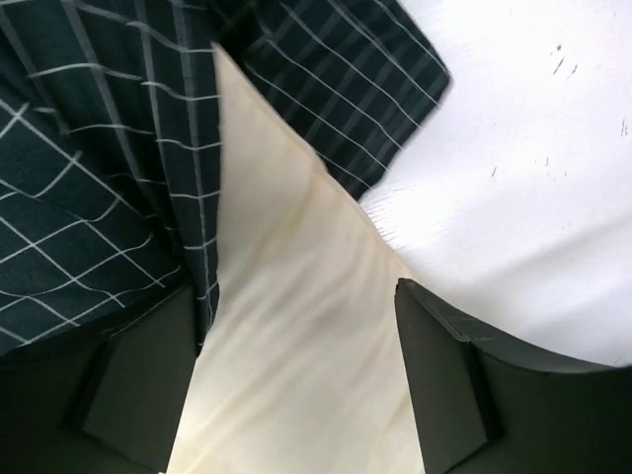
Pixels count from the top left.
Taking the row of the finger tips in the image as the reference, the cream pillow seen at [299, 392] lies below it.
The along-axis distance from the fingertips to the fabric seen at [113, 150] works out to 0.029 m.
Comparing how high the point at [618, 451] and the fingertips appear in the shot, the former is lower.
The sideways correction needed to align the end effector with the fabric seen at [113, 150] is 0.065 m left.
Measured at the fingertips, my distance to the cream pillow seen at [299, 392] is 0.100 m.
